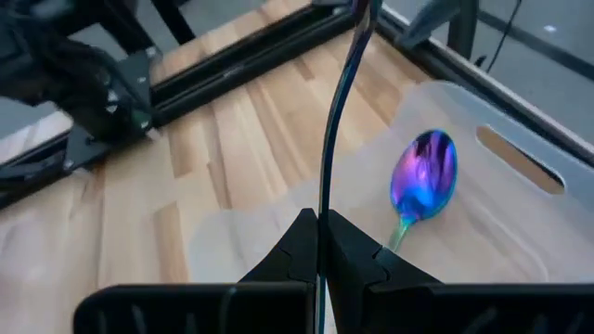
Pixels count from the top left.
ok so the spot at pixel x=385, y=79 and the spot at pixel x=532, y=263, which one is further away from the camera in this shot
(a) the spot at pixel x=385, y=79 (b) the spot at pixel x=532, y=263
a
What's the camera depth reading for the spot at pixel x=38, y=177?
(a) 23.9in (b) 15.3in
b
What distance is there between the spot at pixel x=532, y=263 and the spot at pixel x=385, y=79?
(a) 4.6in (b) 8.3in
b
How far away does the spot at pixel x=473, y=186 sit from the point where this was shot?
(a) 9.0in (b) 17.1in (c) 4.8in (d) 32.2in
a
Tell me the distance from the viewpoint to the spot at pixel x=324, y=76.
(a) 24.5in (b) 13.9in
b
